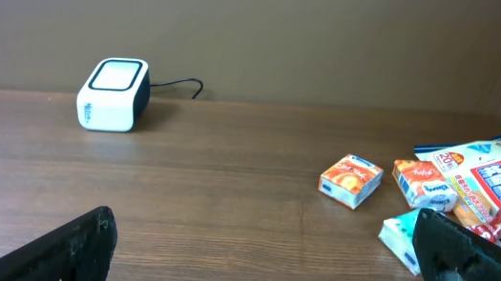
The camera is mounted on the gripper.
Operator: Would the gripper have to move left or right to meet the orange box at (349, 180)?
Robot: Right.
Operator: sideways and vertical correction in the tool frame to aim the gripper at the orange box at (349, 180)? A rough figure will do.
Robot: Right by 10 cm and down by 16 cm.
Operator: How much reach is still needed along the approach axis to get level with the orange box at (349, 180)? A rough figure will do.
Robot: 23 cm.
